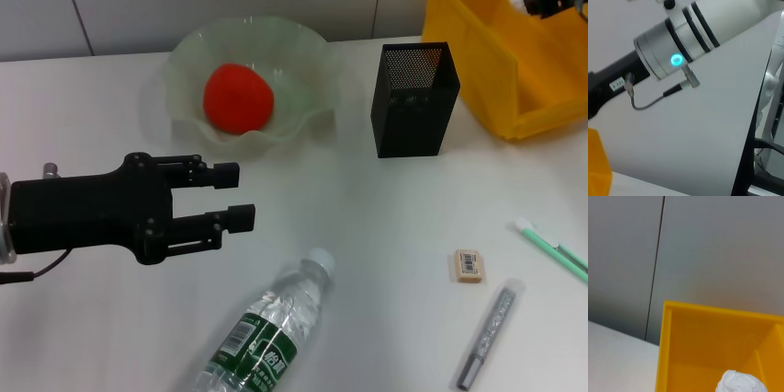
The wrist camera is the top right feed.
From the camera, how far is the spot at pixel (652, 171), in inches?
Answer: It's about 34.3 in away.
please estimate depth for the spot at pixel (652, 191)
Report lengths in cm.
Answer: It's 78.9 cm away.
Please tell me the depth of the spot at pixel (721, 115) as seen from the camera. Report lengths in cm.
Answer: I'd estimate 84.5 cm.
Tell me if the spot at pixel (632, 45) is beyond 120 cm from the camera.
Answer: nope
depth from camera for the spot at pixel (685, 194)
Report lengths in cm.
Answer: The spot at pixel (685, 194) sits about 80.9 cm away.
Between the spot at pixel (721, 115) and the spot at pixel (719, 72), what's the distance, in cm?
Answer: roughly 7.9 cm
